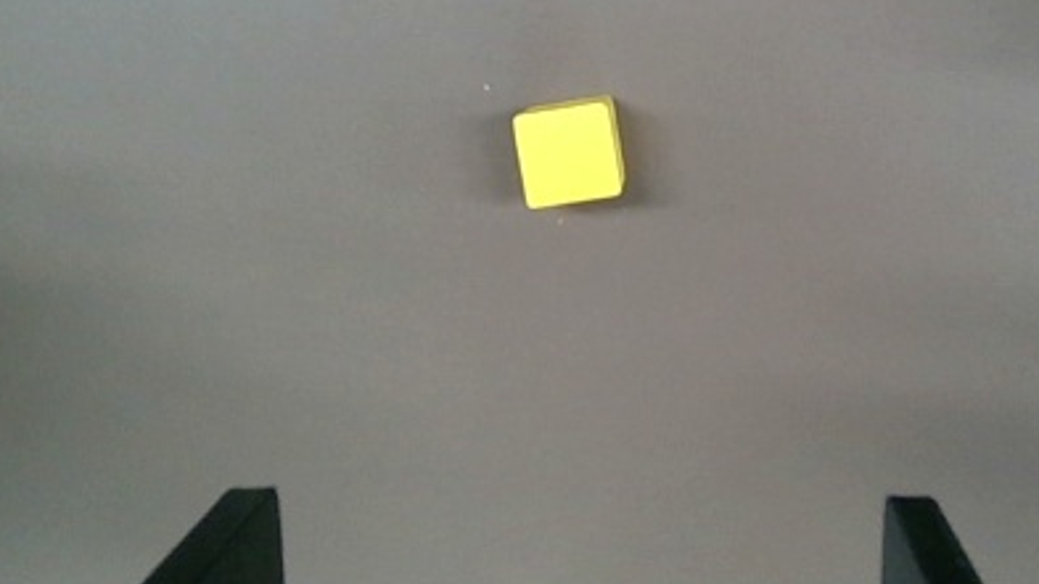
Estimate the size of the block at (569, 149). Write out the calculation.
Physical size: about 5.6 cm
Edge pixels: (562, 100), (578, 208)
Size in the image = sqrt((578 - 562)^2 + (208 - 100)^2) = 109 px
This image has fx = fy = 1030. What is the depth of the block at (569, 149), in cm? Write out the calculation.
Distance = focal length * physical size / size in the image = 1030 * 5.6 / 109 = 52.9 cm
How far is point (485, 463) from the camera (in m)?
0.599
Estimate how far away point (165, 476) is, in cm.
60.4
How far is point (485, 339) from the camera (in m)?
0.590
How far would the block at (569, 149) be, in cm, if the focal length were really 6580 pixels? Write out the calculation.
Distance = focal length * physical size / size in the image = 6580 * 5.6 / 109 = 338.1 cm
